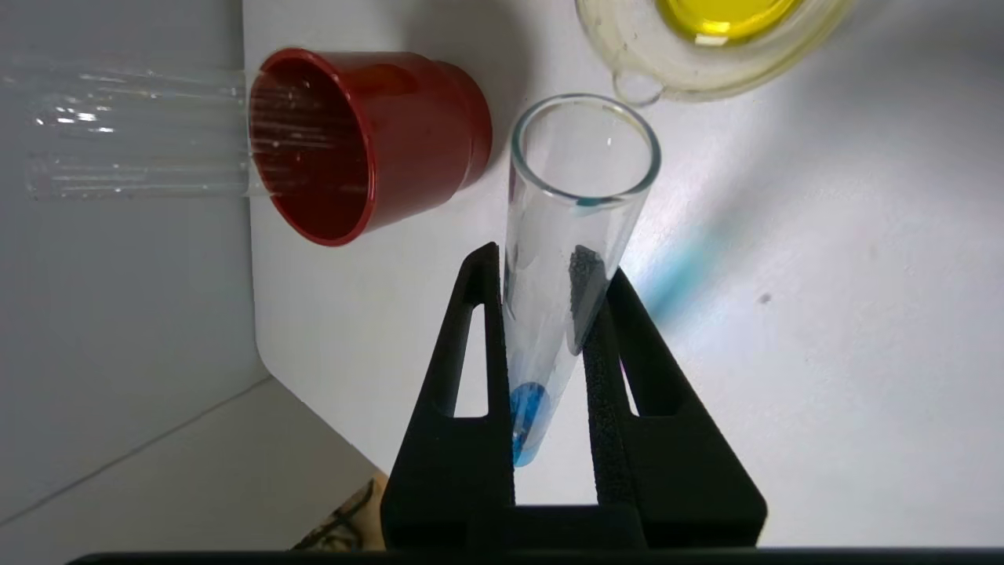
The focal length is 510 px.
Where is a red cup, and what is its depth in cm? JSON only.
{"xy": [388, 108], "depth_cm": 20.3}
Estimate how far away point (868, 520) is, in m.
0.223
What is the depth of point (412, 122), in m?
0.212
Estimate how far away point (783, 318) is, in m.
0.216
